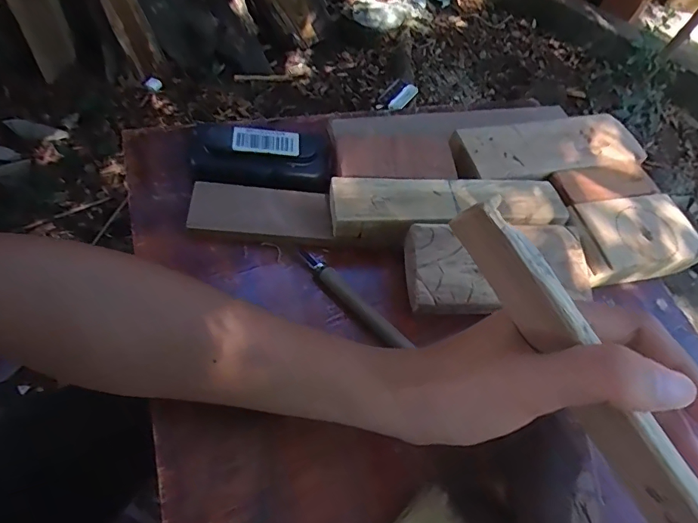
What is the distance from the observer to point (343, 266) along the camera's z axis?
357 mm

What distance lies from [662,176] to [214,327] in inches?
86.02

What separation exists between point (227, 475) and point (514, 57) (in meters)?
2.474

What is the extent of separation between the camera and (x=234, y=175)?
351 mm

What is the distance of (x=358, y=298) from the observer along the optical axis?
1.095 feet

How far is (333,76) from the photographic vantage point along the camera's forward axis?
2041 mm

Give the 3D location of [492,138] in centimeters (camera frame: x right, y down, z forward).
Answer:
(12.2, -10.4, 39.7)

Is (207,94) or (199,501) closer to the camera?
(199,501)

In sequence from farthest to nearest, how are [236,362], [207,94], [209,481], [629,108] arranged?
[629,108] → [207,94] → [209,481] → [236,362]

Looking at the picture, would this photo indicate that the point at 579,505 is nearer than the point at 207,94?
Yes

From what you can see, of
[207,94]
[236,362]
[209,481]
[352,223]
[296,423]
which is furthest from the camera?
[207,94]

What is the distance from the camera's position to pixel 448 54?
2300 millimetres

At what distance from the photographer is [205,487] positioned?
255 mm

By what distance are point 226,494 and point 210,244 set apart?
16.1 cm

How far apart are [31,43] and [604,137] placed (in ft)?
6.134

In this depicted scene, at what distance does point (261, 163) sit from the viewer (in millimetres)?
357

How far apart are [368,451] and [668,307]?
27.7cm

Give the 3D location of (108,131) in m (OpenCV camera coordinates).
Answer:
(-0.833, -0.451, 1.617)

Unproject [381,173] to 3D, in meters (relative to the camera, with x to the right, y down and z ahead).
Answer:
(0.024, -0.066, 0.348)

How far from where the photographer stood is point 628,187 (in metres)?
0.393

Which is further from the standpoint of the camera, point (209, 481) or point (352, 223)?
point (352, 223)

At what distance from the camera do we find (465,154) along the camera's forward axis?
38.7cm

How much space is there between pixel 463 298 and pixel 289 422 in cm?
13.5
